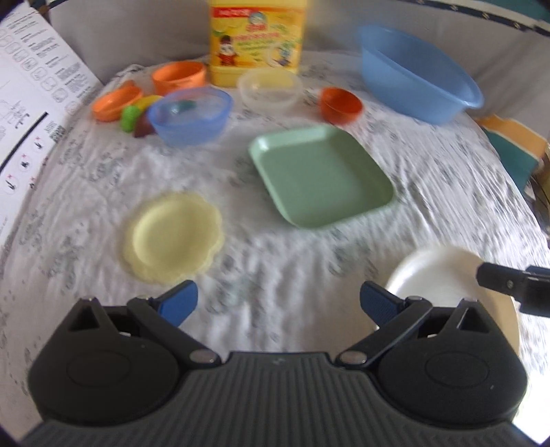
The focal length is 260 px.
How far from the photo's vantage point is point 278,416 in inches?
1.64

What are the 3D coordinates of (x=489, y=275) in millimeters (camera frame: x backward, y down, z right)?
(-141, 41, 160)

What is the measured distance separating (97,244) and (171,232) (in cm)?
8.5

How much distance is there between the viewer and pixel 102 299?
7.24 inches

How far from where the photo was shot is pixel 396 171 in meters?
0.304

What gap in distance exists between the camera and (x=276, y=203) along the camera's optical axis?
255 millimetres

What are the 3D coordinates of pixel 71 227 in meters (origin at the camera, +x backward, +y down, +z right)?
(-0.220, 0.008, -0.233)

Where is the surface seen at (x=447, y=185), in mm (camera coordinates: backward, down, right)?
(-300, -49, 238)

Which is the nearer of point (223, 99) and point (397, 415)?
point (397, 415)

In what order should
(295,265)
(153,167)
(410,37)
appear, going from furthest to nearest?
1. (410,37)
2. (153,167)
3. (295,265)

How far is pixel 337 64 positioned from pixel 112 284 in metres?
0.524

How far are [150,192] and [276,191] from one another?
13.8 centimetres

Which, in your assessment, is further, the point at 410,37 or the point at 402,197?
the point at 410,37

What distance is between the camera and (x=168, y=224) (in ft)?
0.760

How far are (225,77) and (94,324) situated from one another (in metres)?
0.409

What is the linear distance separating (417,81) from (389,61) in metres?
0.053

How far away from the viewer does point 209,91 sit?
0.303 m

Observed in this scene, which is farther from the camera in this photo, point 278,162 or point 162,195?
point 278,162

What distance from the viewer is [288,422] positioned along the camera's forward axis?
40mm

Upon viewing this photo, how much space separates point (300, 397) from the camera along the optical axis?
4.7 centimetres

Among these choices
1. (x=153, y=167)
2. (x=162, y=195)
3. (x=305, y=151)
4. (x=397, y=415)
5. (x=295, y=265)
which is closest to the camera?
(x=397, y=415)

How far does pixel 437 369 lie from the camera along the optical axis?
0.156ft

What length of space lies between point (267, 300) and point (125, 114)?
312mm
